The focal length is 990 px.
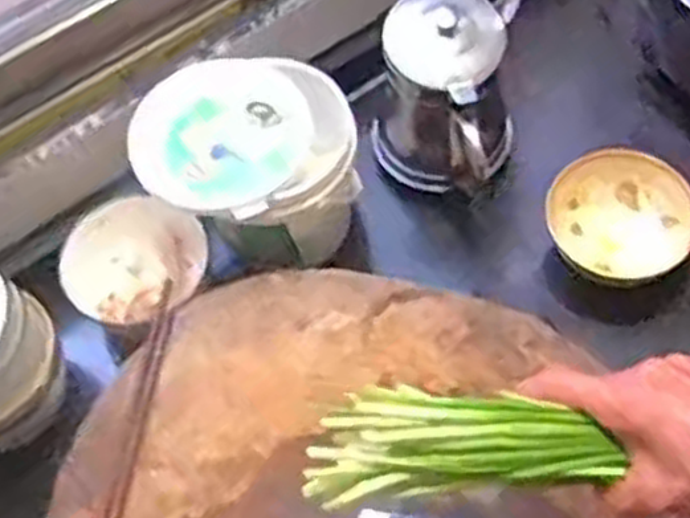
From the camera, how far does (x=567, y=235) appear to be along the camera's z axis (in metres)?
0.775

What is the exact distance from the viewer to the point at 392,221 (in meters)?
0.855

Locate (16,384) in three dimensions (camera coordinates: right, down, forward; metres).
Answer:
(-0.220, 0.086, 0.690)

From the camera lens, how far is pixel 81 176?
0.740 metres

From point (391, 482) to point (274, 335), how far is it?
0.225 meters

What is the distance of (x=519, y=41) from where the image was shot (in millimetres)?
973

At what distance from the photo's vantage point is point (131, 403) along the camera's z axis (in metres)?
0.658

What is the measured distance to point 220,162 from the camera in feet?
2.306

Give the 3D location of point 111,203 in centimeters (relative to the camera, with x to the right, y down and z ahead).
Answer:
(-16.9, -4.1, 74.9)

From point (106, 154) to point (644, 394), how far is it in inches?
17.40

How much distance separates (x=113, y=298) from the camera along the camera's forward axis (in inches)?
28.49

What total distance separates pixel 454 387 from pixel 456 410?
0.165 metres

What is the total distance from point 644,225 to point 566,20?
28.4cm

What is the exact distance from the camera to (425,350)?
0.673 metres

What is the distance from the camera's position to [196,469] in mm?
641

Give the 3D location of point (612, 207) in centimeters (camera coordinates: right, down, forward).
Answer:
(21.6, -4.1, 77.8)

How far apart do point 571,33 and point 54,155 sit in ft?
1.664
